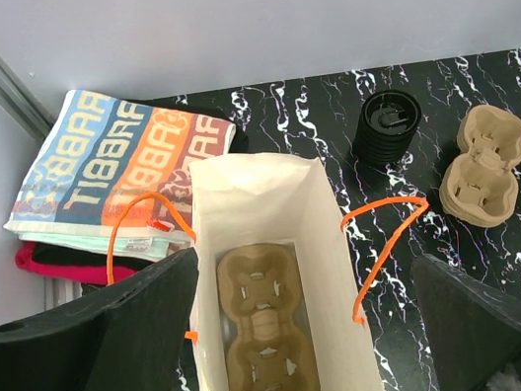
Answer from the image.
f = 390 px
lateral move to align with the bag @ (253, 198) ... left by 2.3 inches
the bag @ (253, 198) offset from the jaw tips along pointing direction ... 6.9 inches
